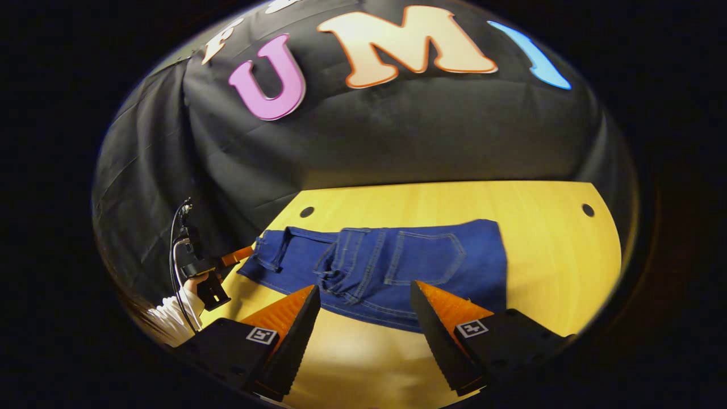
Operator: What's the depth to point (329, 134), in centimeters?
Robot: Approximately 49.2 centimeters.
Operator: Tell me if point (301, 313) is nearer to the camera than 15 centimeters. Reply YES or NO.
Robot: YES.
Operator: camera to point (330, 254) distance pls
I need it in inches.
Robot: Somewhere near 14.7 inches.
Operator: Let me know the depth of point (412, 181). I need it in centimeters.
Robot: It's 55.6 centimeters away.
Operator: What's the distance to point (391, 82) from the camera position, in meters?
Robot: I'd estimate 0.330 meters.
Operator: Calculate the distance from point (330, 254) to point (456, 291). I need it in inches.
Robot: Straight line: 10.2 inches.
